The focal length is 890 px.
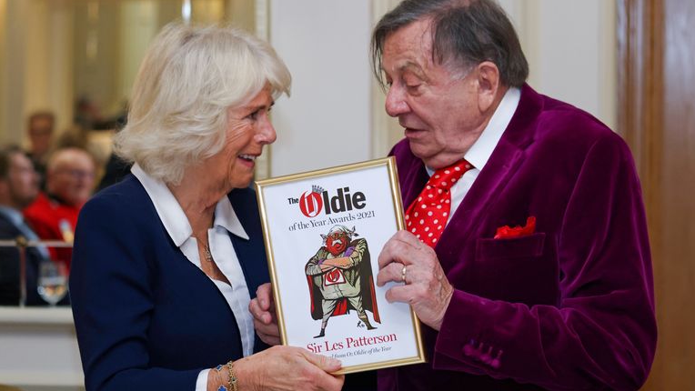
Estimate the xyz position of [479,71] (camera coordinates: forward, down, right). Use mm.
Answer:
(2125, -298, 318)

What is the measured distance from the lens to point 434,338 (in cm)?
211

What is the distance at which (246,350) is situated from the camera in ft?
7.39

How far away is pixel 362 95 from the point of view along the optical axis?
11.2 ft

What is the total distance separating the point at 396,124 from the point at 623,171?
1464mm

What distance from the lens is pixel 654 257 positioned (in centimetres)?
323

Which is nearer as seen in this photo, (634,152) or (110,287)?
(110,287)

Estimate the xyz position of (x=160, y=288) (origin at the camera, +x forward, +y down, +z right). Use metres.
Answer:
(2.10, 0.22, -0.44)

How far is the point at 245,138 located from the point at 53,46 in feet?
9.84

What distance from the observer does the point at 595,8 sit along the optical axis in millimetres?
3269

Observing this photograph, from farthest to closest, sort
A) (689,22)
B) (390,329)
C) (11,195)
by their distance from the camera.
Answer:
(11,195), (689,22), (390,329)

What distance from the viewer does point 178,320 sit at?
210 cm

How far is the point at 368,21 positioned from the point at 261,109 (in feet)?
4.14

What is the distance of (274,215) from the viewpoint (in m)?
2.03

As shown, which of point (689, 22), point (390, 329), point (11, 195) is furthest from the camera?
point (11, 195)

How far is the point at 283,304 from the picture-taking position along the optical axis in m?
2.00

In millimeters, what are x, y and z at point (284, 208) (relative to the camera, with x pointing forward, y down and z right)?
(2022, 30, -144)

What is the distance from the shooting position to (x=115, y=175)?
3.68m

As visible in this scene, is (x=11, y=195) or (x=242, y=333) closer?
(x=242, y=333)

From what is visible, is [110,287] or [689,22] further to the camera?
[689,22]

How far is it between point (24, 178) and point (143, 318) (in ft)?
9.56

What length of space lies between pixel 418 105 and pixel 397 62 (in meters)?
0.12

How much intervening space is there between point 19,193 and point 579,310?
3.47 meters
